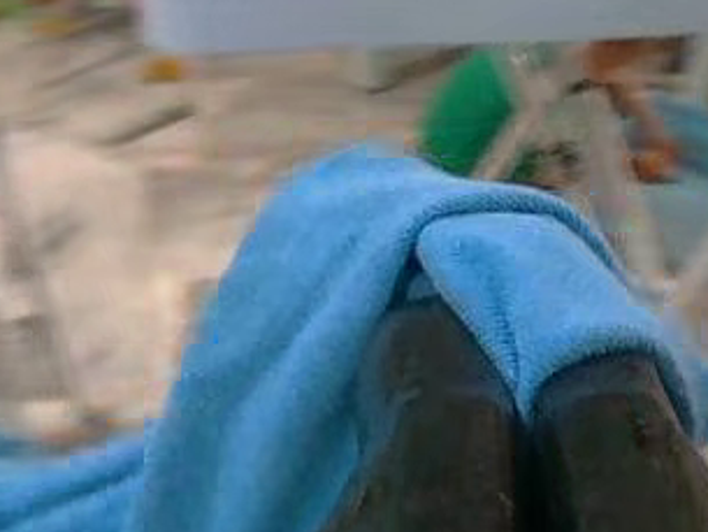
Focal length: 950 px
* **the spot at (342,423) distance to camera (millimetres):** 99
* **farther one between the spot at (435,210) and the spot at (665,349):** spot at (435,210)
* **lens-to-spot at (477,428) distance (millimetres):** 70
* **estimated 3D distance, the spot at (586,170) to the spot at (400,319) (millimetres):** 713
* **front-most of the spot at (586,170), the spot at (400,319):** spot at (400,319)
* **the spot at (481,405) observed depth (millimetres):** 72
